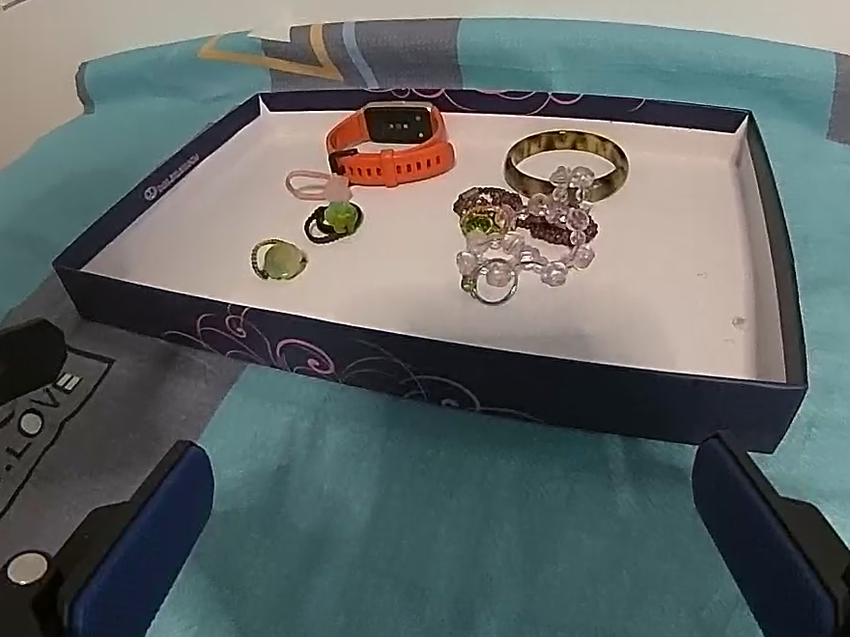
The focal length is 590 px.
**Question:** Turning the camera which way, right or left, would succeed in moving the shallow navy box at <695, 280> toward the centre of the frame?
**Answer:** right

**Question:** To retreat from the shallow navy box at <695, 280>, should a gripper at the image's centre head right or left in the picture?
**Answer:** left

